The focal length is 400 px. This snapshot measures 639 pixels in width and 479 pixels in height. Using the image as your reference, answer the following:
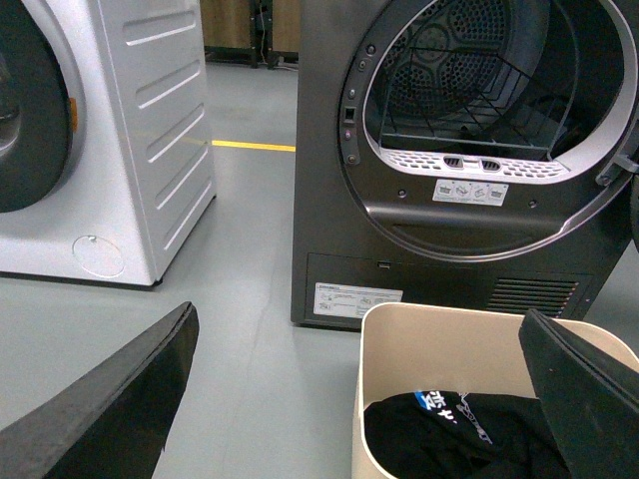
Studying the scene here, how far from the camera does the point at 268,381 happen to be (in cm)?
73.8

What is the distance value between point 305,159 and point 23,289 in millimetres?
756

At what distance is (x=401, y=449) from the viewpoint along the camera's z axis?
57.9 centimetres

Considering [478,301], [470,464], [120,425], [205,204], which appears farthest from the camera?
[205,204]

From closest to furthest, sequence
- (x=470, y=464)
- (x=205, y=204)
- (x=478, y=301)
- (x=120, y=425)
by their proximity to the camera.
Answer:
(x=120, y=425)
(x=470, y=464)
(x=478, y=301)
(x=205, y=204)

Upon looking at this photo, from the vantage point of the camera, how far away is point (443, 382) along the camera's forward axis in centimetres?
66.6

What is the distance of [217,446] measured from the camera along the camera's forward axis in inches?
24.76

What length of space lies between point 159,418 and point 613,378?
8.8 centimetres

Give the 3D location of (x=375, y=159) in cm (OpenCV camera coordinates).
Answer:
(9.1, -13.8, 63.7)

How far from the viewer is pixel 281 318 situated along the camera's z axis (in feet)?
2.91

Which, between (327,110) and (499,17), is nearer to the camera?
(327,110)

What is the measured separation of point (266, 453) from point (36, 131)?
2.142 ft

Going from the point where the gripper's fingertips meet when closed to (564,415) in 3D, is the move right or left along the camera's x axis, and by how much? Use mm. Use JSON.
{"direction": "right", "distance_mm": 41}

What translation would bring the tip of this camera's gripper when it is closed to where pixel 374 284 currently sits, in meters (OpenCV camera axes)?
(0.096, 0.057, 0.657)

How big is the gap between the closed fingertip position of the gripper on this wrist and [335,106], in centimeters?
54.0

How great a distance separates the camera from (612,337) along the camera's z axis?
1.936 ft

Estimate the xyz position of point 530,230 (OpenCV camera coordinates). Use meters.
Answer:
(0.368, -0.027, 0.689)

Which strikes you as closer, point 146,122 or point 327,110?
point 327,110

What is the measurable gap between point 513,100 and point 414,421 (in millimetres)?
692

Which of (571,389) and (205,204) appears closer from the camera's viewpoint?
(571,389)

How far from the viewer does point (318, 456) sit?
62.2 cm

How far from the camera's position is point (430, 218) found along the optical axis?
2.237 ft

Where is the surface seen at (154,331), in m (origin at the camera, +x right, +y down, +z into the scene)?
(-0.035, 0.018, 0.084)

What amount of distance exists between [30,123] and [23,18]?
0.16 metres

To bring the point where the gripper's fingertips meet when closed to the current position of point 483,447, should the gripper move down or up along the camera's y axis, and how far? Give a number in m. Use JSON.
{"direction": "down", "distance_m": 0.277}

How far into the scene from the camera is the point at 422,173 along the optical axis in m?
0.65

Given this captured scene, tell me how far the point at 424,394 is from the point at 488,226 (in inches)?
12.06
